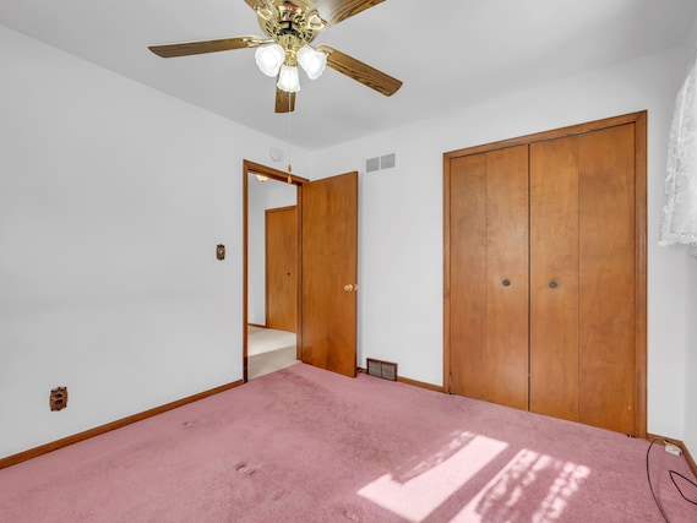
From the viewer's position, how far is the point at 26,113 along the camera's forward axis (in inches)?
76.2

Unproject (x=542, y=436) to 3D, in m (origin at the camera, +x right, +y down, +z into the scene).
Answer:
(1.32, 1.19, 2.10)

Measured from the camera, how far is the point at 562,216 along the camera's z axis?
2.31 meters

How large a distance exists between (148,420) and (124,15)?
2673 millimetres

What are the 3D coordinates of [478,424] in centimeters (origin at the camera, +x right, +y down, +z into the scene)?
(96, 120, 229)

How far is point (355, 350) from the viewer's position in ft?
10.5

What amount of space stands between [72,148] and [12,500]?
2.03 m

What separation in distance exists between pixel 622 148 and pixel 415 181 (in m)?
1.53

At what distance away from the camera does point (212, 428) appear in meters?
2.26

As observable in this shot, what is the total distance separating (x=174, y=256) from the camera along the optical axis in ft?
8.64

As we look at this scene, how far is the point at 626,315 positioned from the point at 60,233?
383 cm

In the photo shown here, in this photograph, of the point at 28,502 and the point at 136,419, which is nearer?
the point at 28,502

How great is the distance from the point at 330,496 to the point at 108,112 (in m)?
2.88

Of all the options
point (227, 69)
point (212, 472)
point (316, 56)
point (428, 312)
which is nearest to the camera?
point (316, 56)

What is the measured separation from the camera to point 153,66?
2.21 meters

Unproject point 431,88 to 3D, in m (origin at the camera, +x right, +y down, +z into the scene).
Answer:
(0.66, -1.37, 2.45)

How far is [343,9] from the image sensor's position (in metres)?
1.23

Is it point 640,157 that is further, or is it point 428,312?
point 428,312

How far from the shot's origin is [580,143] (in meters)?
2.26

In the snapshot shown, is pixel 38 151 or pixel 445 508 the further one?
pixel 38 151

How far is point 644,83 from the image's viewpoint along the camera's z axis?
2052mm

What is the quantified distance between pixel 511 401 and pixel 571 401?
413 millimetres

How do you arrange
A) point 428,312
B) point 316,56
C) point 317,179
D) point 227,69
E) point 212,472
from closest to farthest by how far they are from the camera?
point 316,56, point 212,472, point 227,69, point 428,312, point 317,179
